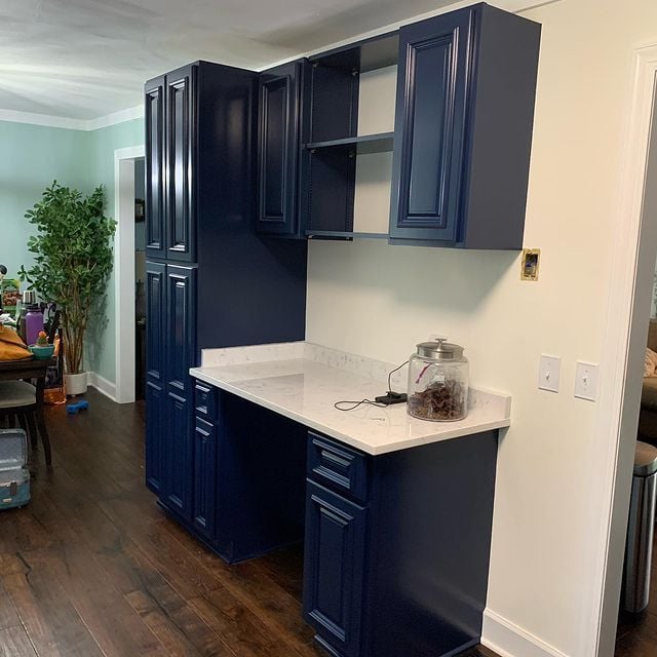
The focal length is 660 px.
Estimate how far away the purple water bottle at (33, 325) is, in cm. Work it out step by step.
Edge pixels: (33, 305), (33, 344)
Real size ≈ 30.7 cm
Apparent size = 344 − 305 = 39 px
Distance from the camera = focal length × real size ÷ apparent size = 660 × 30.7 ÷ 39 = 519.5 cm
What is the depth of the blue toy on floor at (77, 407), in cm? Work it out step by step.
Edge pixels: (66, 410), (88, 403)
Real size ≈ 19.9 cm
Apparent size = √((88 − 66)² + (410 − 403)²) = 23 px
Distance from the camera = focal length × real size ÷ apparent size = 660 × 19.9 ÷ 23 = 571.0 cm
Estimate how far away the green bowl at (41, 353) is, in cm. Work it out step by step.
Edge pixels: (29, 349), (54, 348)
Real size ≈ 15.1 cm
Apparent size = √((54 − 29)² + (349 − 348)²) = 25 px
Distance from the camera = focal length × real size ÷ apparent size = 660 × 15.1 ÷ 25 = 398.6 cm
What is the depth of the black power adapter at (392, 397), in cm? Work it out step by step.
Edge pixels: (374, 400), (407, 395)
Real size ≈ 13.4 cm
Apparent size = √((407 − 374)² + (400 − 395)²) = 33 px
Distance from the camera = focal length × real size ÷ apparent size = 660 × 13.4 ÷ 33 = 268.0 cm
